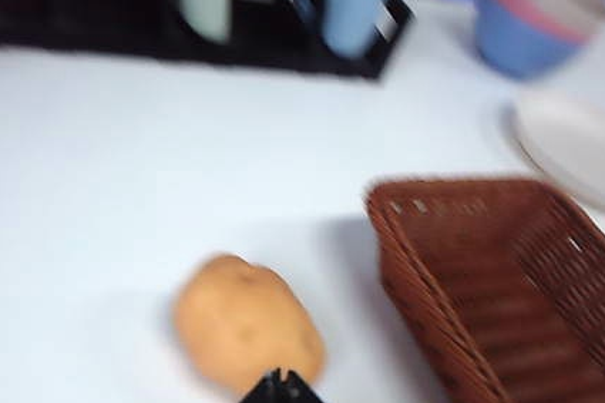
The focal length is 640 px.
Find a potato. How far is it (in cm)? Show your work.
Position in the image: (245, 325)
Edge pixels: (192, 366), (295, 298)
Size in pixels = √((295 - 192)² + (366 - 298)²) = 123 px
Real size ≈ 6.5 cm
Depth = focal length × real size / size in pixels = 640 × 6.5 / 123 = 33.8 cm
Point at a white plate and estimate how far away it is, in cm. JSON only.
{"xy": [594, 148], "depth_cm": 71.8}
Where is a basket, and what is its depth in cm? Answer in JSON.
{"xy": [554, 333], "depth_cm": 44.9}
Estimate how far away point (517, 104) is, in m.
0.696
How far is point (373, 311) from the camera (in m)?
0.441
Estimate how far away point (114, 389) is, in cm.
34.3
